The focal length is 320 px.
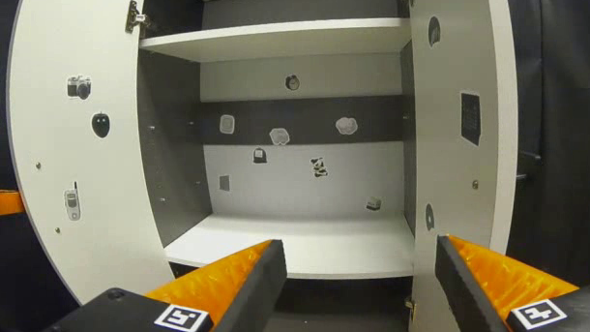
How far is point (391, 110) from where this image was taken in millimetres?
709

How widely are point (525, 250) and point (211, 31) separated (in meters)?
1.386

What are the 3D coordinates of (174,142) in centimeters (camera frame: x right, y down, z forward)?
(-27.2, -4.7, 66.1)

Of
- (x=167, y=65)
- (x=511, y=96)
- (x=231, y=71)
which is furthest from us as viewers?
(x=231, y=71)

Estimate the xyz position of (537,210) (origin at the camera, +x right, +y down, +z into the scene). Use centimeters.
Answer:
(90.8, 25.6, 93.2)

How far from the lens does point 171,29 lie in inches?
22.69

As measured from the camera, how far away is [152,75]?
0.547m

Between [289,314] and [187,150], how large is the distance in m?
0.516

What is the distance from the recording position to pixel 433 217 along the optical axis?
0.351 metres

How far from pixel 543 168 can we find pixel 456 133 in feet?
3.270

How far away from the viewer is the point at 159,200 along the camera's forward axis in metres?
0.599

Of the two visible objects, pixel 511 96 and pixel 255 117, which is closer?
pixel 511 96

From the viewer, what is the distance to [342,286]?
2.558ft

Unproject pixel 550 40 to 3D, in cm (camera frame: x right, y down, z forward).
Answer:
(91.9, -47.7, 74.7)

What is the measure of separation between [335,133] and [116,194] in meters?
0.514

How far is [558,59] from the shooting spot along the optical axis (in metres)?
0.735

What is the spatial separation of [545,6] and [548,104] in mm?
447

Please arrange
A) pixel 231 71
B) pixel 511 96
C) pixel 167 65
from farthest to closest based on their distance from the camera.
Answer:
pixel 231 71, pixel 167 65, pixel 511 96

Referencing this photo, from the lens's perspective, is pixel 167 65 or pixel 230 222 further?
pixel 230 222

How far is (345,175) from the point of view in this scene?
77.1 cm

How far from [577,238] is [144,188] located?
1.284 metres

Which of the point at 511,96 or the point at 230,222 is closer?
the point at 511,96

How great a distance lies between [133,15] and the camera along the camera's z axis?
438mm
